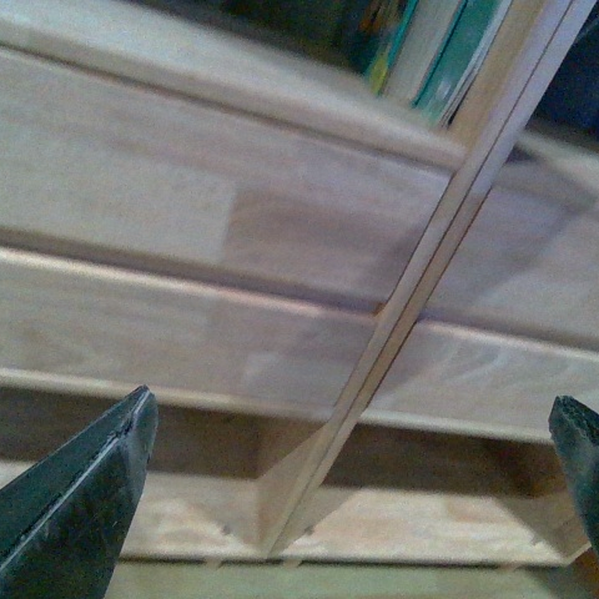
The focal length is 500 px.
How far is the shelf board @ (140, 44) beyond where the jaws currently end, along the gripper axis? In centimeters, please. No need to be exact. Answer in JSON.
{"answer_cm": 31}
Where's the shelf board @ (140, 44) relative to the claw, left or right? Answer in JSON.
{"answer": "left"}
